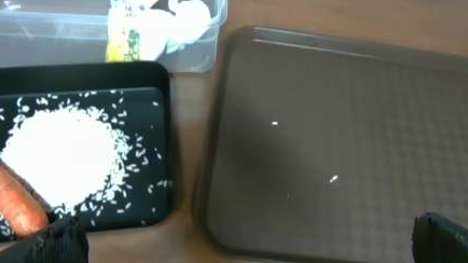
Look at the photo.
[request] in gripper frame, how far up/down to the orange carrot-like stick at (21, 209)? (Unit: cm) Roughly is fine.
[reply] down 15 cm
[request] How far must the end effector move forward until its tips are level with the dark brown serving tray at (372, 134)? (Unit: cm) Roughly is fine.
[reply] roughly 30 cm
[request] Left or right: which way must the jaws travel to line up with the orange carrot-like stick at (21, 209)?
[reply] left
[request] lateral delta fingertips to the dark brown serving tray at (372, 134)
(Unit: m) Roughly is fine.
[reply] right 0.15 m
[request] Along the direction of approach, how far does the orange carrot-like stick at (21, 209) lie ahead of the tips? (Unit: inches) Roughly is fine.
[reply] roughly 7 in
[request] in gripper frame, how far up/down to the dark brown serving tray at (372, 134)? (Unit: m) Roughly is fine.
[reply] down 0.14 m
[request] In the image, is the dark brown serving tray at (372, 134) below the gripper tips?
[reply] no
